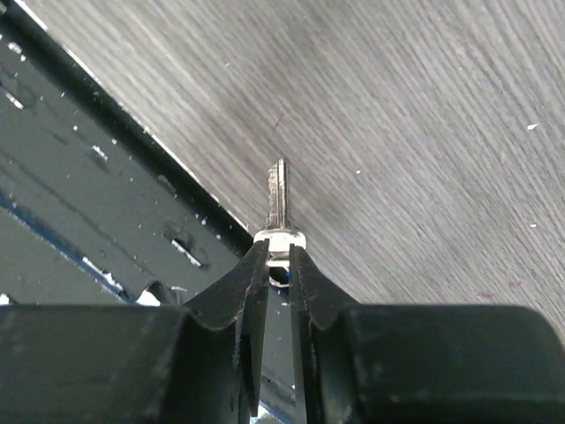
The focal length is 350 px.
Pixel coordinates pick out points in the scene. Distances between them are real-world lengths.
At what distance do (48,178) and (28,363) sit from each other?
0.15 metres

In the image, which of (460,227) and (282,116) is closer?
(282,116)

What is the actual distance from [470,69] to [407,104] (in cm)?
2.8

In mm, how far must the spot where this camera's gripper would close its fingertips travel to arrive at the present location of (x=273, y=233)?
10

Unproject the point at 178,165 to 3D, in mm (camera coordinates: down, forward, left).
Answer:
(-21, 156, 48)

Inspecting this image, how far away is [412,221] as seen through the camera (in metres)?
0.17

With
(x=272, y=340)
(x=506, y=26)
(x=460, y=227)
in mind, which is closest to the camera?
(x=506, y=26)

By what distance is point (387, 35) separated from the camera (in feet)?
0.45

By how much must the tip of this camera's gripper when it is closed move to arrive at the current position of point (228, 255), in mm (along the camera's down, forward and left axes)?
(4, 22, 25)

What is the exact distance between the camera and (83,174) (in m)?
0.15

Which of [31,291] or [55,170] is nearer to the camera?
[55,170]

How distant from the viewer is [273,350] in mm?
194

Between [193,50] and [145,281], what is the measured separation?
113 mm

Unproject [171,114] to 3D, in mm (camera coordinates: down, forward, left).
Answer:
(-41, 146, 48)

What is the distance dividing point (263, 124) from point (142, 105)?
0.169 feet

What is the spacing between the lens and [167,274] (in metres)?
0.17

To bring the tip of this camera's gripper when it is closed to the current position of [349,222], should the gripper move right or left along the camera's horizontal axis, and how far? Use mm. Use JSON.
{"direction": "right", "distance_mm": 34}

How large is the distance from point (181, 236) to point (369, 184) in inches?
3.65

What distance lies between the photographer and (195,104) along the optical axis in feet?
0.48

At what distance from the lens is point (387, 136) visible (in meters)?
0.15

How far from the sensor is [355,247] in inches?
6.73

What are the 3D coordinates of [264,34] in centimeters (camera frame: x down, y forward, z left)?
(-7.0, 13.5, 0.8)

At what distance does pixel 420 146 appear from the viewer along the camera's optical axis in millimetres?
152

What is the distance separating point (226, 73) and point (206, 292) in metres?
0.09

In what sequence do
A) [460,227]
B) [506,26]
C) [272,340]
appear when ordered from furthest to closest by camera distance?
[272,340] → [460,227] → [506,26]

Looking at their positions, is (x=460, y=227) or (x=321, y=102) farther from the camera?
(x=460, y=227)

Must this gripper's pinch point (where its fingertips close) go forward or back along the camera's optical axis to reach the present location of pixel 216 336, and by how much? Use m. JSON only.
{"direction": "back", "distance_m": 0.105}
